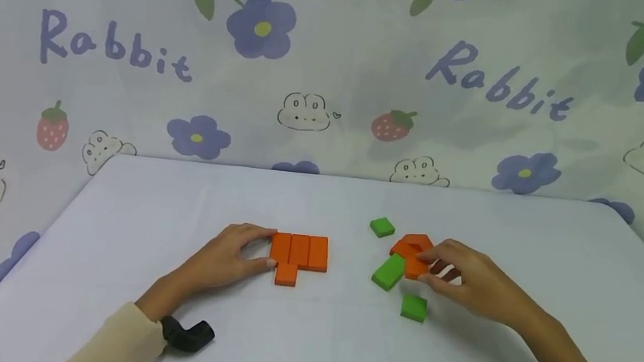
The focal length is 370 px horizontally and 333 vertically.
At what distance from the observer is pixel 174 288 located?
1.524 ft

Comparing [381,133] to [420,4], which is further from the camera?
[381,133]

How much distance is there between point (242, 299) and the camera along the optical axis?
0.522 meters

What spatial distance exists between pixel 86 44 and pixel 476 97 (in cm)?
62.3

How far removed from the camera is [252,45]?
1.816 feet

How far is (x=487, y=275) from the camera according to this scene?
45.4 cm

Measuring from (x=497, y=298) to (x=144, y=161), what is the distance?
652 millimetres

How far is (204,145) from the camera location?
2.320ft

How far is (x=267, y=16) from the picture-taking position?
0.517 m

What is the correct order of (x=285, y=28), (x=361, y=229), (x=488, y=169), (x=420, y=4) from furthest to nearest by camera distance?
(x=488, y=169), (x=361, y=229), (x=285, y=28), (x=420, y=4)

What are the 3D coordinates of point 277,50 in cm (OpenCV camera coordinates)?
(-7.0, -22.9, 55.9)

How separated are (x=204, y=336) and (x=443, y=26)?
0.551 metres

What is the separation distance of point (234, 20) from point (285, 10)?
0.079m

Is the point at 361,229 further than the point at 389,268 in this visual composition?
Yes

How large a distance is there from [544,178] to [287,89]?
52.2 cm

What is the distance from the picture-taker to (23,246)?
535 mm

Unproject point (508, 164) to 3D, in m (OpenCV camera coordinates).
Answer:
(0.348, -0.036, 0.709)

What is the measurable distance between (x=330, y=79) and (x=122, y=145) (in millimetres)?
438

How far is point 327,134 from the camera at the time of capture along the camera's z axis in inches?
26.46

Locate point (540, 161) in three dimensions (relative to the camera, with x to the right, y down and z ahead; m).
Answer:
(0.398, -0.042, 0.692)

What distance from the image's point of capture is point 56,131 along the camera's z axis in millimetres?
543

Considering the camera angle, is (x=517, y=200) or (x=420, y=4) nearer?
(x=420, y=4)

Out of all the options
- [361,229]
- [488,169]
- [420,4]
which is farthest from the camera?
[488,169]
